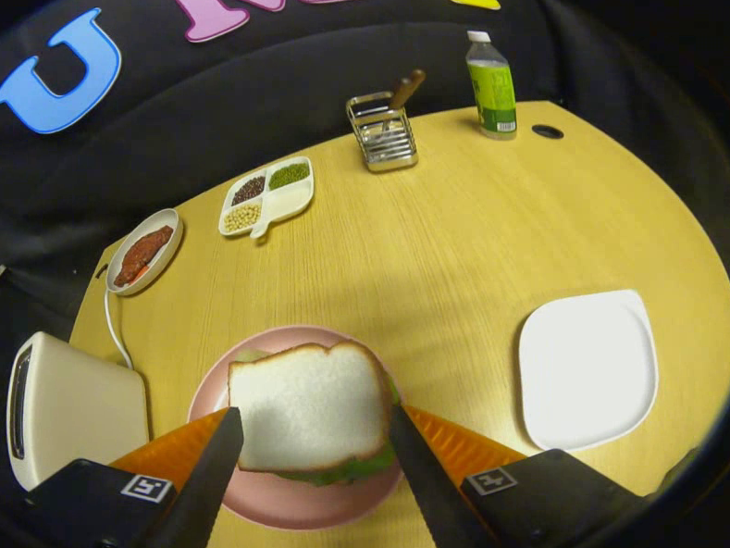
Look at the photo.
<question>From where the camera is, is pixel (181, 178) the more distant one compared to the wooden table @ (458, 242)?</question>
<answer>Yep</answer>
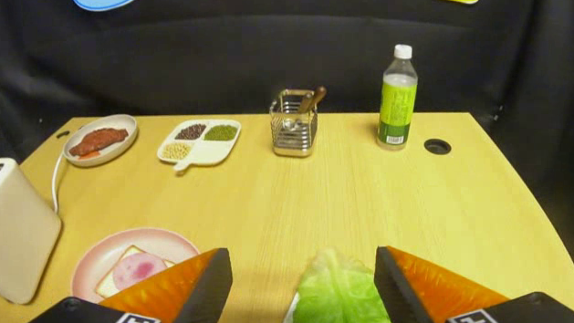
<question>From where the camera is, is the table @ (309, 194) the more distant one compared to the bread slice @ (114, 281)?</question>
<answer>Yep</answer>
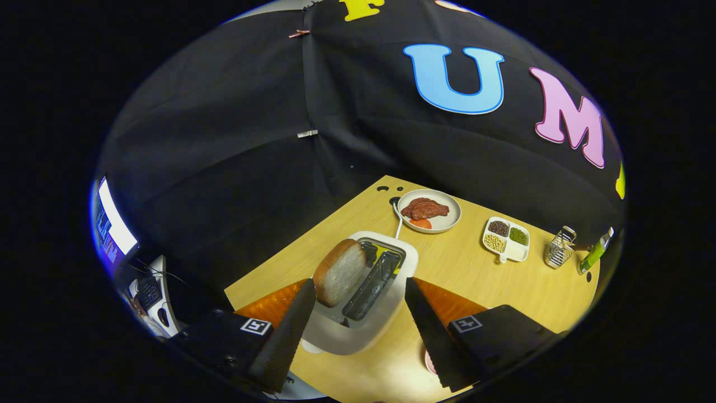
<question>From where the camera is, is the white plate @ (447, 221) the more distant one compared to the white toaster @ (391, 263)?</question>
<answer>Yep</answer>
